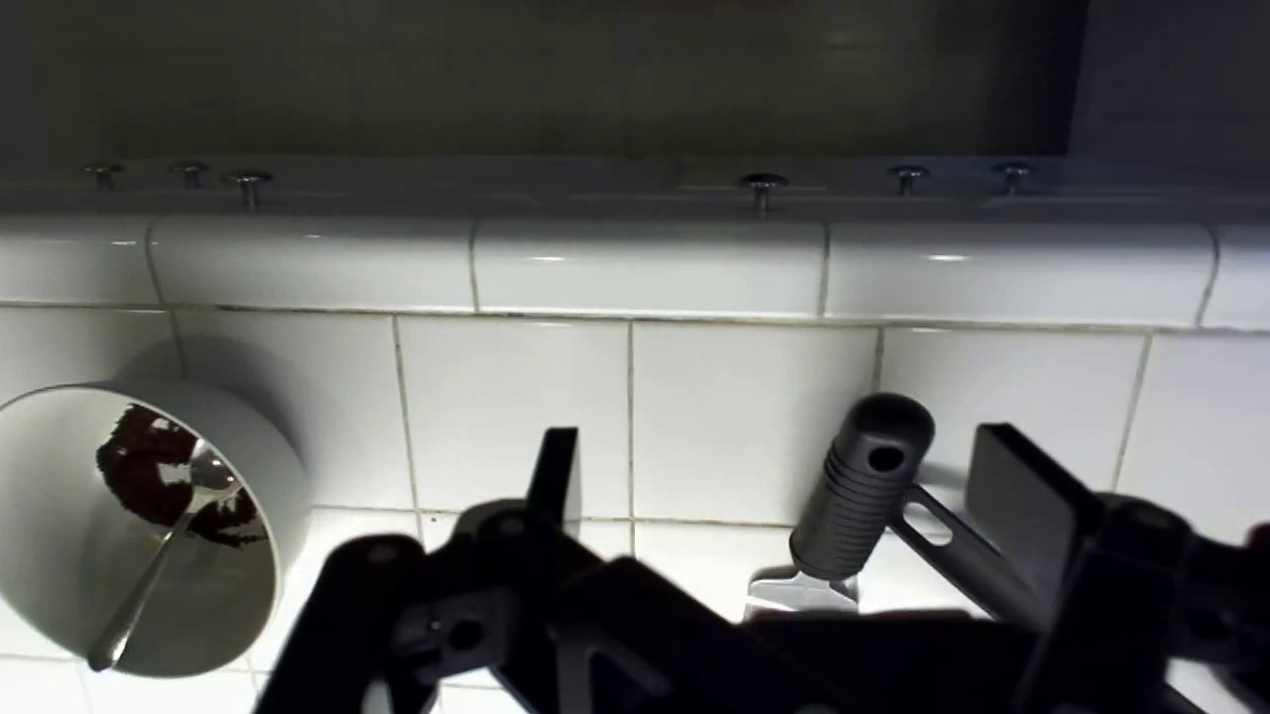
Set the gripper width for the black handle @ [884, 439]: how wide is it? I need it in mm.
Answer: 36
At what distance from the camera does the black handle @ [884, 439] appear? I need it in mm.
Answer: 284
